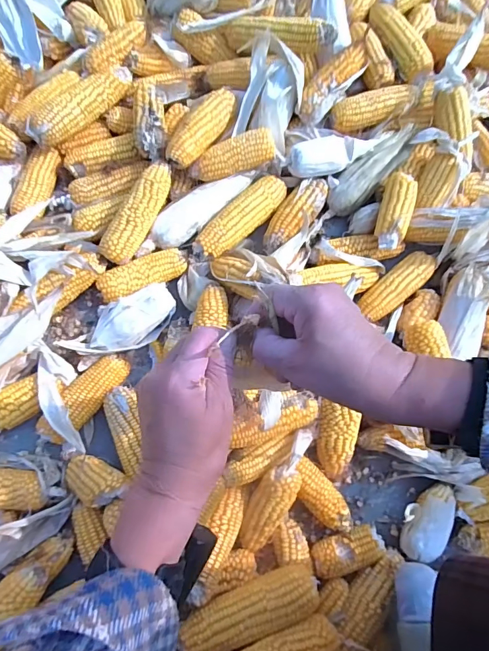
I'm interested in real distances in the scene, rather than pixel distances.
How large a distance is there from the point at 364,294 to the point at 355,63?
0.368 metres

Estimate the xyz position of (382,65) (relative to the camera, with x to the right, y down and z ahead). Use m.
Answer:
(0.222, -0.420, 0.682)

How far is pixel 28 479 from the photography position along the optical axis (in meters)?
0.527

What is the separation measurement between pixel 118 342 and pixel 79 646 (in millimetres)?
385

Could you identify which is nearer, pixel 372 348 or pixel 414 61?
pixel 372 348

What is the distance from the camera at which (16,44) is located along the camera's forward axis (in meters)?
0.701

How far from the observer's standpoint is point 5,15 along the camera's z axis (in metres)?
0.699

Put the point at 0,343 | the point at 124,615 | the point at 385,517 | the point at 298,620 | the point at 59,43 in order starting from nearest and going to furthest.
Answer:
the point at 124,615, the point at 298,620, the point at 0,343, the point at 385,517, the point at 59,43

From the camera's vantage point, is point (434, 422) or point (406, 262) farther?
point (406, 262)

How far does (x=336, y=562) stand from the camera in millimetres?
521

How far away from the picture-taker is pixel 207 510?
0.494 m

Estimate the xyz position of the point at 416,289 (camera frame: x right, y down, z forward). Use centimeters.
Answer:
(25.8, -5.4, 63.3)

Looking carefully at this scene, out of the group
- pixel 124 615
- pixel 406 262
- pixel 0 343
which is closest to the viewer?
pixel 124 615

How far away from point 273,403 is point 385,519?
0.275 meters

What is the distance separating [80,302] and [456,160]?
1.987 feet

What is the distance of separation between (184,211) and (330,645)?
0.579m

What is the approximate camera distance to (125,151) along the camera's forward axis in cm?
66.8

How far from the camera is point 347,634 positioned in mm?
495

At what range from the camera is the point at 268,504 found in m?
0.518

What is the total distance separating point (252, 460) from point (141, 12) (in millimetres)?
798

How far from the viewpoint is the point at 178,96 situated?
2.343 ft

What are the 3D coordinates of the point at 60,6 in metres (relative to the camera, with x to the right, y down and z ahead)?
(-0.316, -0.547, 0.726)
